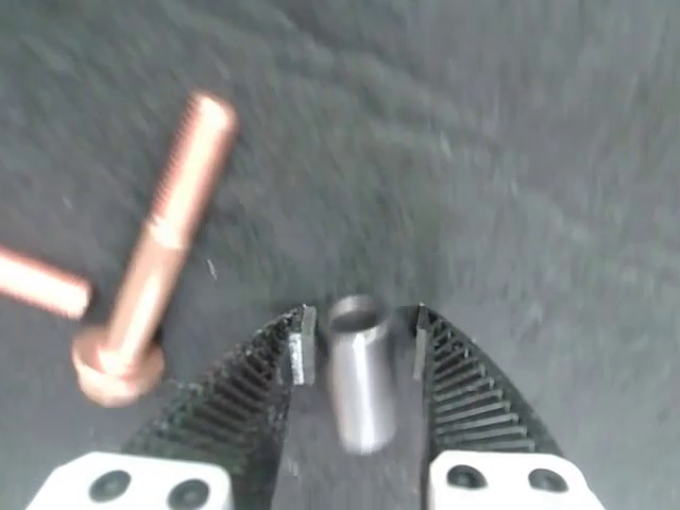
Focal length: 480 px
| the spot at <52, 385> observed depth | 0.138m. |
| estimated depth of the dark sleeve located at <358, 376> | 0.117m. |
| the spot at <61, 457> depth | 0.150m. |
